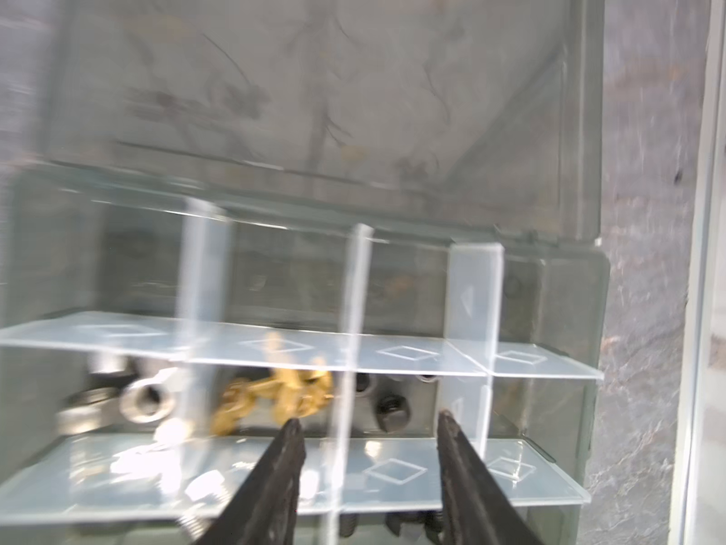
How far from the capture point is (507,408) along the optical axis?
22.8 cm

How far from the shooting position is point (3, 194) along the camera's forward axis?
16.3 cm

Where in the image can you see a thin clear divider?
[355,293]

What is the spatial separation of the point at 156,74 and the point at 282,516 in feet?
0.696

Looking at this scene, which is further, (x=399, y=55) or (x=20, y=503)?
(x=399, y=55)

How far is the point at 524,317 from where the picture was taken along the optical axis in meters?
0.225

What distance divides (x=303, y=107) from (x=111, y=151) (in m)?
0.111

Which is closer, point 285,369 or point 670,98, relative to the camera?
point 285,369

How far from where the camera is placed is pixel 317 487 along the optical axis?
0.538ft

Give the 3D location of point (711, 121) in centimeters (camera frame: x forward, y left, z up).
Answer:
(25.1, -28.8, 11.6)

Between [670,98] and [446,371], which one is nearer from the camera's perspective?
[446,371]

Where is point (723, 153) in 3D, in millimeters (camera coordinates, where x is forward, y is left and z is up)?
(258, -305, 94)

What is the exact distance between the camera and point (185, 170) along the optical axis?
17.8cm

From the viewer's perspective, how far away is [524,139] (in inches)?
8.56

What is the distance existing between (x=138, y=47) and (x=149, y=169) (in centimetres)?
6.3

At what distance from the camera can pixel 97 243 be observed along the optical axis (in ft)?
0.562

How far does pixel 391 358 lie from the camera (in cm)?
16.5

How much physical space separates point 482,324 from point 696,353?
9.55 inches
